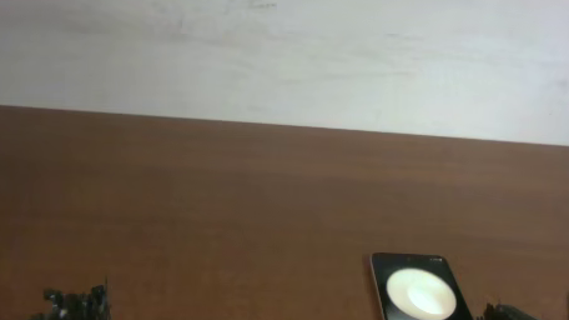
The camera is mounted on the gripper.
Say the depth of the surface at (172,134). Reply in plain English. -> Relative to the camera, the surface at (172,134) sits at a depth of 58.4 cm.
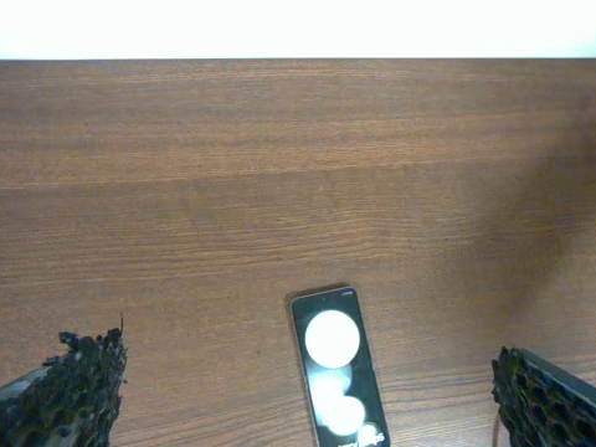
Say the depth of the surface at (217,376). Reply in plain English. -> Relative to the camera, the surface at (217,376) sits at a depth of 39.7 cm.
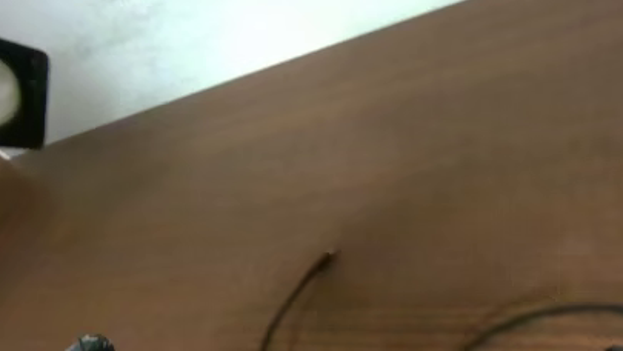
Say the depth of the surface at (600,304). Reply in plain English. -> Relative to the camera, the surface at (600,304) sits at a depth of 27.9 cm.
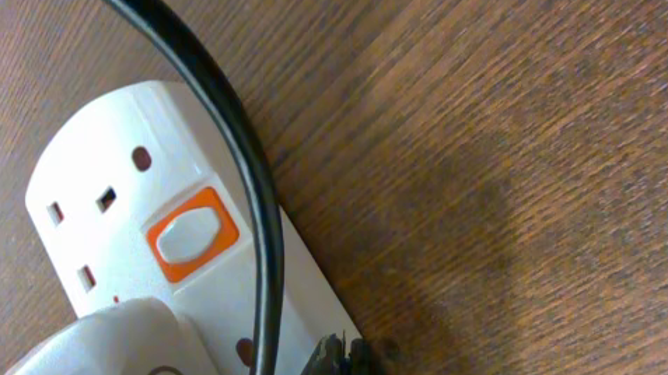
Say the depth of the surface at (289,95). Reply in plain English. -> Relative to the camera, the surface at (289,95) sits at a depth of 12.8 cm.
